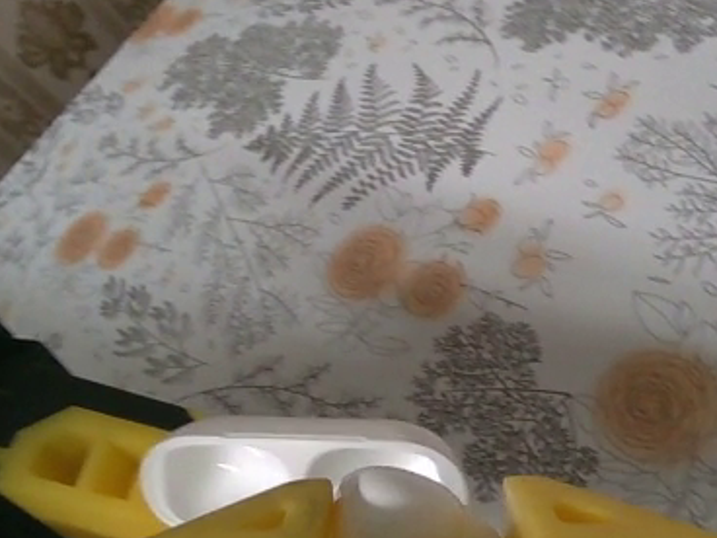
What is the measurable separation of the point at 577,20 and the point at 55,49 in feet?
1.533

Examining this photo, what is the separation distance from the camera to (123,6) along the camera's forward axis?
0.681m

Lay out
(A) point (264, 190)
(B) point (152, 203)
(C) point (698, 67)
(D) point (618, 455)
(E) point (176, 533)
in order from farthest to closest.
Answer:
(B) point (152, 203) → (A) point (264, 190) → (C) point (698, 67) → (D) point (618, 455) → (E) point (176, 533)

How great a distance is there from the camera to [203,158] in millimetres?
465

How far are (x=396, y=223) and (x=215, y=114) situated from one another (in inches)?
7.42

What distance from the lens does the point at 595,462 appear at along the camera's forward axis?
250 millimetres

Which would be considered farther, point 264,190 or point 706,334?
point 264,190

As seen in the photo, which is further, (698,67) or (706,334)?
(698,67)

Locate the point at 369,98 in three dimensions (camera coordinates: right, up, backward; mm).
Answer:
(6, 95, -419)

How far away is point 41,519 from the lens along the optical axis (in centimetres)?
15.8

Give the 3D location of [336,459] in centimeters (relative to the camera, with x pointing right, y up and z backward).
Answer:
(-0.4, -3.3, -13.8)

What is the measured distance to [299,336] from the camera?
34.6 centimetres

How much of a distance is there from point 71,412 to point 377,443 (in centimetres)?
6.8

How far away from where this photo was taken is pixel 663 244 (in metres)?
0.280

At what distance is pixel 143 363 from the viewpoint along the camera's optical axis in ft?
1.272

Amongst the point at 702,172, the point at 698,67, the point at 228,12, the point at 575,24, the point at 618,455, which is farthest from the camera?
the point at 228,12

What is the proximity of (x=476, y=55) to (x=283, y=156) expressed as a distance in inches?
4.73

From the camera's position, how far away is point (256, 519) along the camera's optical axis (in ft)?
0.273

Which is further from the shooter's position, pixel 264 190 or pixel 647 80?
pixel 264 190

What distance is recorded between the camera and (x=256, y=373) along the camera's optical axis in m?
0.347

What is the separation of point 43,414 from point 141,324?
9.76 inches

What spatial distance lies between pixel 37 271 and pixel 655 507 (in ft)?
1.276

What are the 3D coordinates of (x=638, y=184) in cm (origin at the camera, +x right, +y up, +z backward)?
(11.4, 3.5, -30.1)
